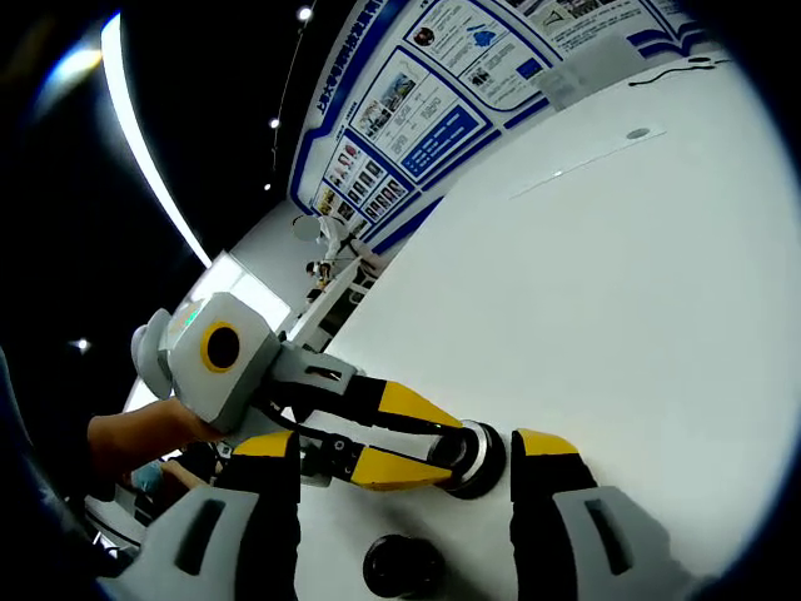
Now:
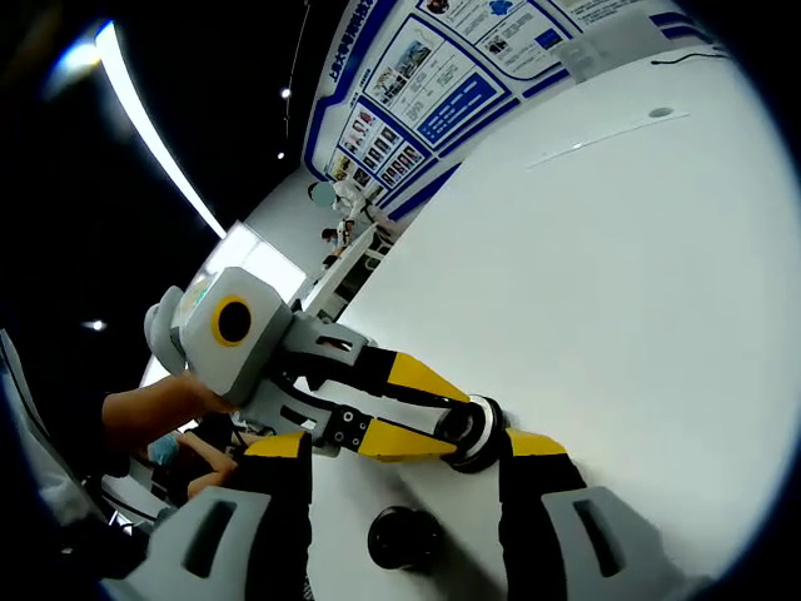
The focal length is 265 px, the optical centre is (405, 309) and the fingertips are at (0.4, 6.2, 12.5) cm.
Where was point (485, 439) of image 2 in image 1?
[480, 462]
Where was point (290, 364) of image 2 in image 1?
[278, 395]
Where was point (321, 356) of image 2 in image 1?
[309, 385]
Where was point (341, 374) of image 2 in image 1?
[330, 404]
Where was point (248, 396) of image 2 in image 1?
[235, 424]
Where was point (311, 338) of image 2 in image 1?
[299, 368]
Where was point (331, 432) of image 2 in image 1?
[321, 461]
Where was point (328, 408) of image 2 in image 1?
[318, 437]
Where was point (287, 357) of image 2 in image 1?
[275, 386]
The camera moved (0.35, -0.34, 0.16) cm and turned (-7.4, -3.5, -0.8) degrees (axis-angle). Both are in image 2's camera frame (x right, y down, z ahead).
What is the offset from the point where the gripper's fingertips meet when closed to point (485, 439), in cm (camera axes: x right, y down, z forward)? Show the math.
Same point in image 1: (480, 462)
Lens distortion: too large to triangulate
Depth by eye ≈ 11.5 cm
Right of the camera ≈ 3.9 cm
Down from the camera ≈ 6.4 cm
Offset = (right, down, depth) − fingertips = (3.9, 6.4, 11.5) − (0.4, 6.2, 12.5) = (3.5, 0.2, -1.0) cm
Would the fingertips close on that exact spot? maybe
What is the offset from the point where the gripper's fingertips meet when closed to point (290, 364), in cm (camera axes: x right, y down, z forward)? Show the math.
Same point in image 1: (278, 395)
Lens distortion: too large to triangulate
Depth by eye ≈ 17.1 cm
Right of the camera ≈ -8.1 cm
Down from the camera ≈ 3.9 cm
Offset = (right, down, depth) − fingertips = (-8.1, 3.9, 17.1) − (0.4, 6.2, 12.5) = (-8.5, -2.3, 4.6) cm
Would the fingertips close on that exact spot? no
